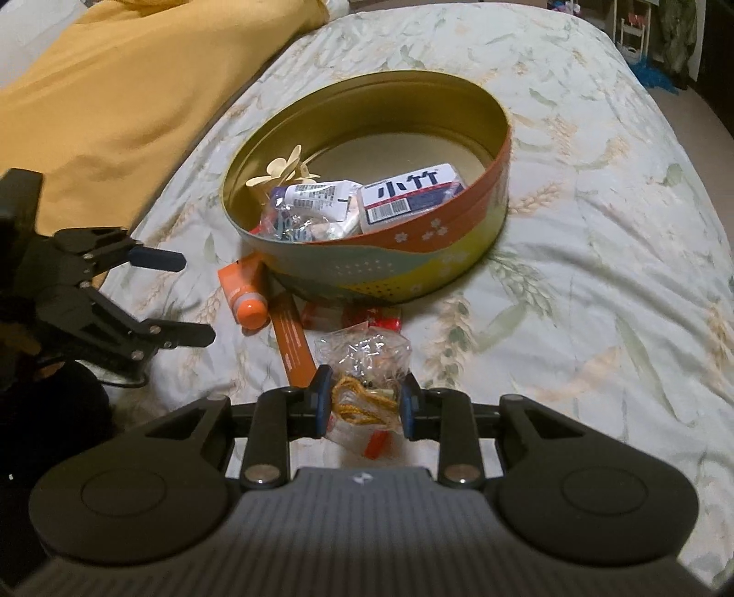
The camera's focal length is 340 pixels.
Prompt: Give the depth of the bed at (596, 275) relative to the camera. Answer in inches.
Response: About 8.6 in.

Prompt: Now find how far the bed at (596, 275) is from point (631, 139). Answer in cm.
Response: roughly 22.6 cm

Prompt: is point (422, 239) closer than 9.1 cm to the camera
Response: Nope.

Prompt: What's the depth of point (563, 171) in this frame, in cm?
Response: Looks like 28.3 cm.

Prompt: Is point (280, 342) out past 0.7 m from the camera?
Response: Nope.

